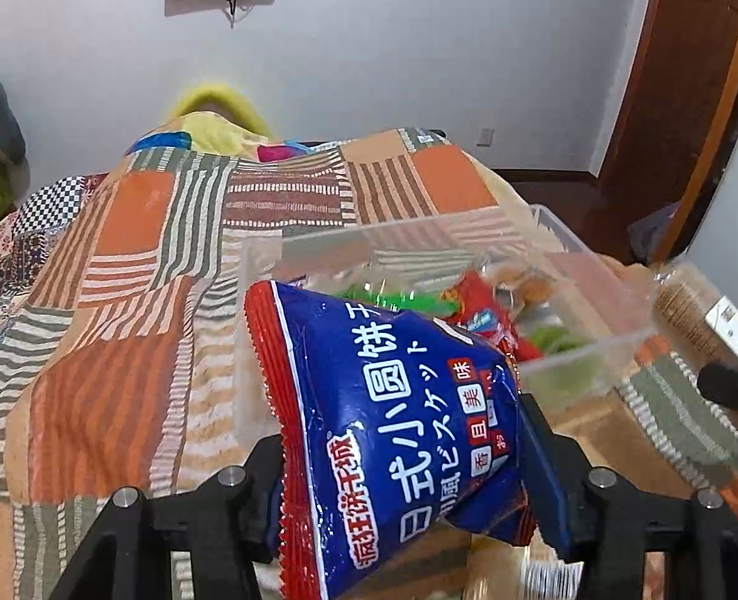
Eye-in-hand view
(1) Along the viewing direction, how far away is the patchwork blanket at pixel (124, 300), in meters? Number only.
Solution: 0.414
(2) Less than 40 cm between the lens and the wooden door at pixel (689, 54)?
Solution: no
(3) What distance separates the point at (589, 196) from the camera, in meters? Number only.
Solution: 1.878
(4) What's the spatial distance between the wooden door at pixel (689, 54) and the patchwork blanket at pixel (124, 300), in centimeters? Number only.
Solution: 223.8
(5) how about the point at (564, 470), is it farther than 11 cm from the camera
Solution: no
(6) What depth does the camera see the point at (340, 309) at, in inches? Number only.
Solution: 4.1
